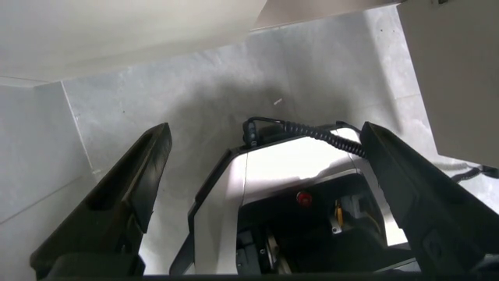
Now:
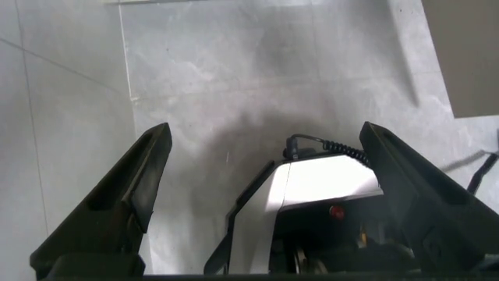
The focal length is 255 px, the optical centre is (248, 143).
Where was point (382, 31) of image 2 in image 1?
[362, 57]
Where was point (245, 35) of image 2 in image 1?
[210, 83]
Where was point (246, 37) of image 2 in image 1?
[211, 85]
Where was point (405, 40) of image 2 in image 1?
[387, 63]
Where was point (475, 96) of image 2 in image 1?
[458, 143]
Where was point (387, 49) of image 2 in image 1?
[367, 76]
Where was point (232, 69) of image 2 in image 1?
[200, 123]
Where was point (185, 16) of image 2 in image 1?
[136, 70]
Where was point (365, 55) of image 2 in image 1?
[344, 87]
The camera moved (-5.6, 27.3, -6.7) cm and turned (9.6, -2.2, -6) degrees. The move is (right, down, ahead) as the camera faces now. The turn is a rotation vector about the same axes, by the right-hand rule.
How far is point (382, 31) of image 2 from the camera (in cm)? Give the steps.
In image 1: (362, 57)
Lens distortion: small
Without the rotation = (362, 57) rotated by (-9.6, 2.2, 6) degrees = (375, 114)
Shift in y = 114 - 31 = 83 px
Pixels from centre = 114 - 143 = -29 px
Depth = (focal length × move down - pixels from centre × move ahead) / shift = (255 × 27.3 - (-29) × (-6.7)) / 83 = (6961.5 - 194.3) / 83 = 6767.2 / 83 = 81.5 cm
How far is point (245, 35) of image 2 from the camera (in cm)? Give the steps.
In image 1: (210, 83)
Lens distortion: small
Without the rotation = (210, 83) rotated by (-9.6, 2.2, 6) degrees = (225, 124)
Shift in y = 124 - 35 = 89 px
Pixels from centre = 124 - 143 = -19 px
Depth = (focal length × move down - pixels from centre × move ahead) / shift = (255 × 27.3 - (-19) × (-6.7)) / 89 = (6961.5 - 127.3) / 89 = 6834.2 / 89 = 76.8 cm
